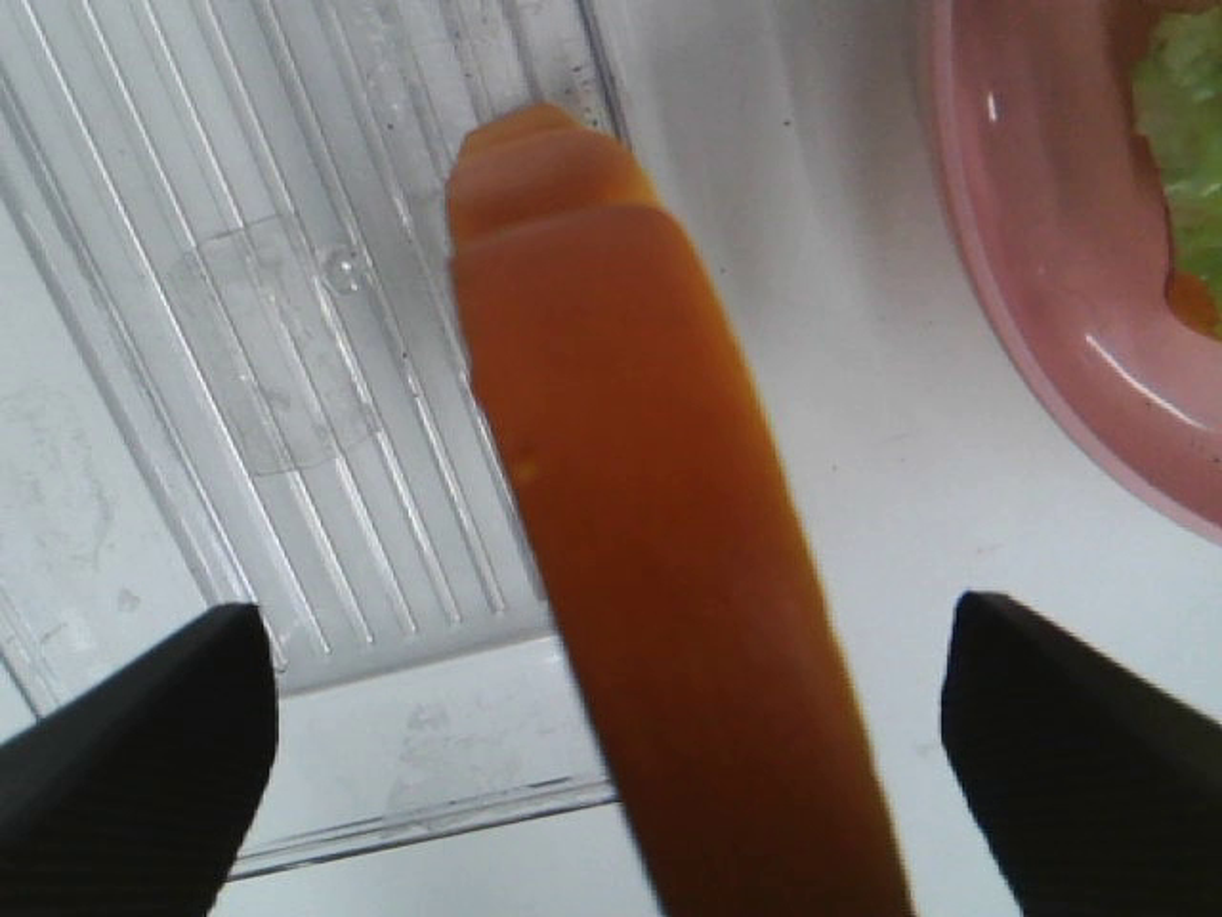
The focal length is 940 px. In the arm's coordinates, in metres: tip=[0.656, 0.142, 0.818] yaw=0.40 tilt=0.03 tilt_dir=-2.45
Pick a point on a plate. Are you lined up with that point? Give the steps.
Plate: pixel (1054, 195)
Where the gripper would land: (614, 414)
Offset right in the image ≈ 0.078 m
Offset up in the image ≈ 0.049 m
Image right, in the arm's axes = (cos(yaw), sin(yaw)) = (cos(0.40), sin(0.40)) = (0.921, 0.389)
Image up, in the arm's axes = (-sin(yaw), cos(yaw)) = (-0.389, 0.921)
Move = offset right · image right + offset up · image up = 0.078 · (0.921, 0.389) + 0.049 · (-0.389, 0.921) = (0.053, 0.075) m
Target = tip + move = (0.656, 0.142) + (0.053, 0.075) = (0.709, 0.217) m
Distance to move = √(0.053² + 0.075²) = 0.092 m
Lined up (within 0.02 m)? 0.092 ≥ 0.02, so no
